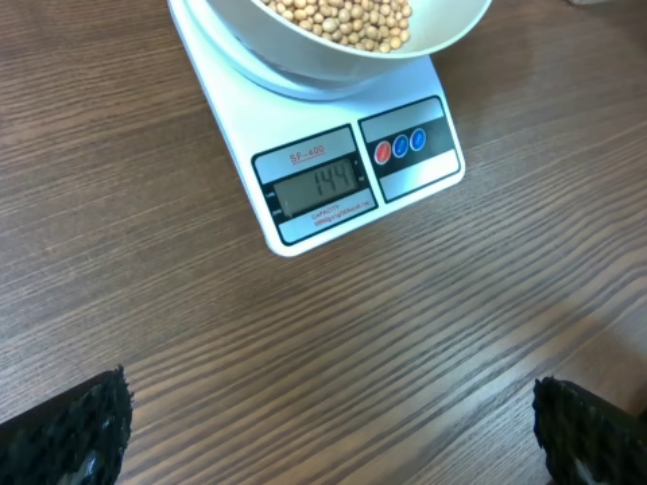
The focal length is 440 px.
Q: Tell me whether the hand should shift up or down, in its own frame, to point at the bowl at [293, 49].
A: up
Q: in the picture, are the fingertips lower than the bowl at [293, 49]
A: yes
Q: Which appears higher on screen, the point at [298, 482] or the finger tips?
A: the finger tips
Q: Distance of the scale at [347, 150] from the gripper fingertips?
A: about 19.5 cm
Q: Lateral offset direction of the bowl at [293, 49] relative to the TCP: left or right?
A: left
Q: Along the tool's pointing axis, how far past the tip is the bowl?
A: about 13.8 cm
